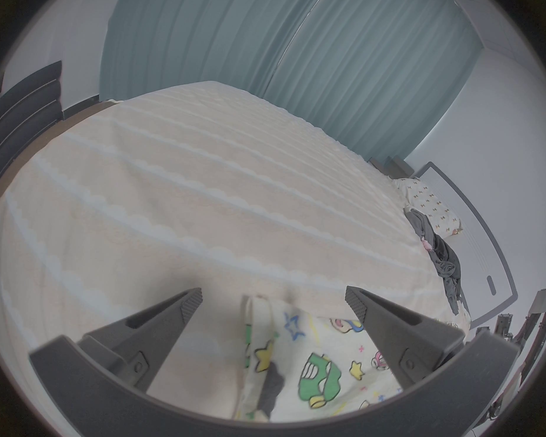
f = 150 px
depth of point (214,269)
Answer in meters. 0.130 m
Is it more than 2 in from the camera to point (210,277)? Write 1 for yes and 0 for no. 1
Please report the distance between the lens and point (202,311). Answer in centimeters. 10.4 cm
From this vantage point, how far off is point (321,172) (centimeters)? 39.4 cm
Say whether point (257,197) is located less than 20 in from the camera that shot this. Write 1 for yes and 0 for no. 1
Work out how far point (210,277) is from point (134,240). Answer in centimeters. 7.8 cm
